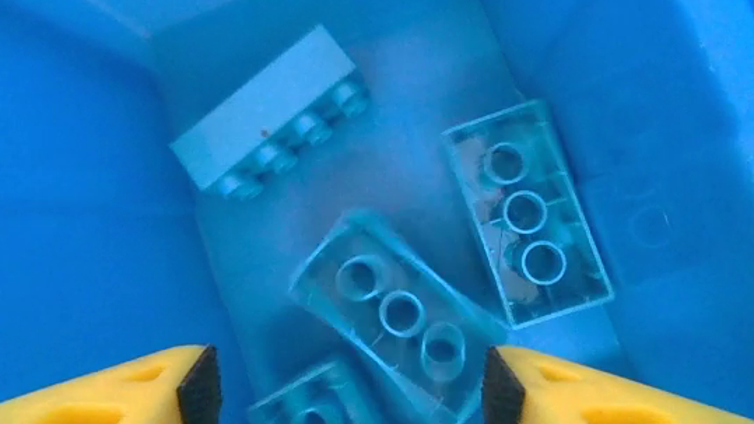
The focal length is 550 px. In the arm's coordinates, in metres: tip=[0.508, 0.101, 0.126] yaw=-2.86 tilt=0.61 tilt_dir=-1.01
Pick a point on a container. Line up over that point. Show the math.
Container: pixel (37, 185)
Going straight down, the gripper lands at: (401, 309)
Gap right in the image ≈ -0.078 m
Gap up in the image ≈ 0.035 m
Image right, in the arm's axes = (cos(yaw), sin(yaw)) = (cos(-2.86), sin(-2.86)) = (-0.961, -0.278)
Image up, in the arm's axes = (-sin(yaw), cos(yaw)) = (0.278, -0.961)
Move = gap right · image right + gap up · image up = -0.078 · (-0.961, -0.278) + 0.035 · (0.278, -0.961) = (0.085, -0.012) m
New position = tip + move = (0.508, 0.101) + (0.085, -0.012) = (0.593, 0.089) m
Length of the move = √(0.085² + (-0.012)²) = 0.086 m
Lined up before moving (within 0.02 m)? 0.086 ≥ 0.02, so no
